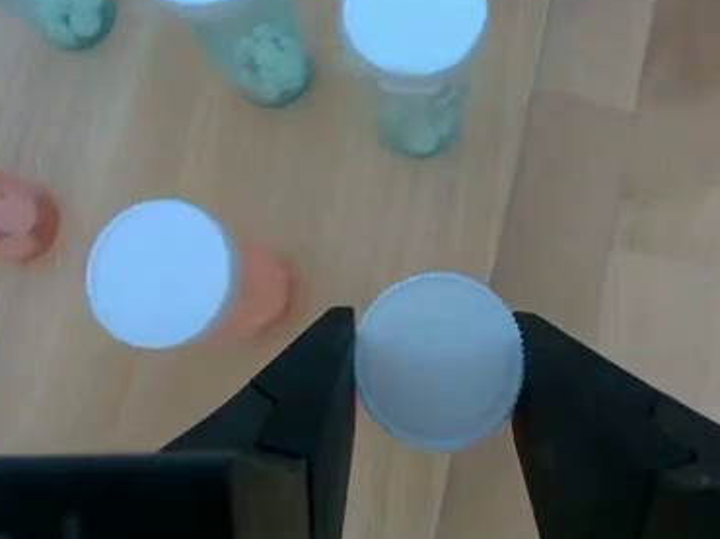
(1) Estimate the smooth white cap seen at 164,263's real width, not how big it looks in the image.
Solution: approx. 2.6 centimetres
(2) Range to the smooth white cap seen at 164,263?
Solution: approx. 10.9 centimetres
